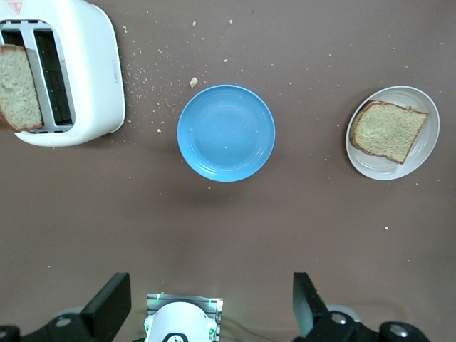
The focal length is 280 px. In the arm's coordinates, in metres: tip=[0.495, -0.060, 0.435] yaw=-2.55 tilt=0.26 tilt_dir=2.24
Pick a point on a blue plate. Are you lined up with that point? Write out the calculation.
Blue plate: at (225, 126)
Where the gripper would land: (220, 132)
Gap right in the image ≈ 0.010 m
Gap up in the image ≈ 0.014 m
Image right, in the arm's axes = (cos(yaw), sin(yaw)) = (cos(-2.55), sin(-2.55)) = (-0.830, -0.558)
Image up, in the arm's axes = (-sin(yaw), cos(yaw)) = (0.558, -0.830)
Move = gap right · image right + gap up · image up = 0.010 · (-0.830, -0.558) + 0.014 · (0.558, -0.830) = (0.000, -0.017) m
New position = tip + move = (0.495, -0.060) + (0.000, -0.017) = (0.495, -0.077) m
Distance to move = √(0.000² + (-0.017)²) = 0.017 m
Lined up (within 0.02 m)? 0.017 < 0.02, so yes
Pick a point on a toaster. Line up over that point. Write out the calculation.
Toaster: at (67, 35)
Where the gripper would land: (220, 132)
Gap right in the image ≈ -0.199 m
Gap up in the image ≈ 0.169 m
Image right, in the arm's axes = (cos(yaw), sin(yaw)) = (cos(-2.55), sin(-2.55)) = (-0.830, -0.558)
Image up, in the arm's axes = (-sin(yaw), cos(yaw)) = (0.558, -0.830)
Move = gap right · image right + gap up · image up = -0.199 · (-0.830, -0.558) + 0.169 · (0.558, -0.830) = (0.259, -0.029) m
New position = tip + move = (0.495, -0.060) + (0.259, -0.029) = (0.754, -0.089) m
Distance to move = √(0.259² + (-0.029)²) = 0.261 m
Lined up to begin with (within 0.02 m)? 0.261 ≥ 0.02, so no
